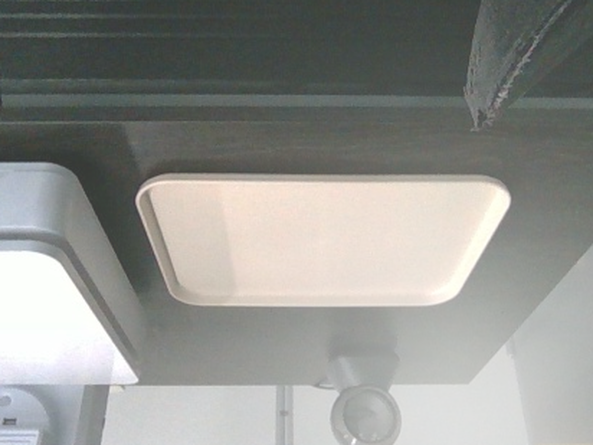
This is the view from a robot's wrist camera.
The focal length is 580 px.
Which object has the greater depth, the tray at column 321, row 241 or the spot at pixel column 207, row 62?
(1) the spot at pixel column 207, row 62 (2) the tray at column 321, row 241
2
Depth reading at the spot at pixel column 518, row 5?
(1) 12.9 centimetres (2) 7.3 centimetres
2
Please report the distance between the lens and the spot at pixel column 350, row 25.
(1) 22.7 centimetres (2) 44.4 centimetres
2
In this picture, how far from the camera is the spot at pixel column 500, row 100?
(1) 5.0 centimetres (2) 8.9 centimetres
2
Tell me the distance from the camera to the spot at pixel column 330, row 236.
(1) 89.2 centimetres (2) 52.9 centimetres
2
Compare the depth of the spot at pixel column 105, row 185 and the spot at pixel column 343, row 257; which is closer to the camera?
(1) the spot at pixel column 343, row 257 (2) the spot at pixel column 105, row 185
2
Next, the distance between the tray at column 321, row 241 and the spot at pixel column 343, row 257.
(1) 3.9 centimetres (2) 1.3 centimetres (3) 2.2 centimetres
1
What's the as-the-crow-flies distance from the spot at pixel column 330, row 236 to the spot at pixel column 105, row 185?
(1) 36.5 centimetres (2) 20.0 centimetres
2
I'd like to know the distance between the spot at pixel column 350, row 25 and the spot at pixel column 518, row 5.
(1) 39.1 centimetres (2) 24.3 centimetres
1
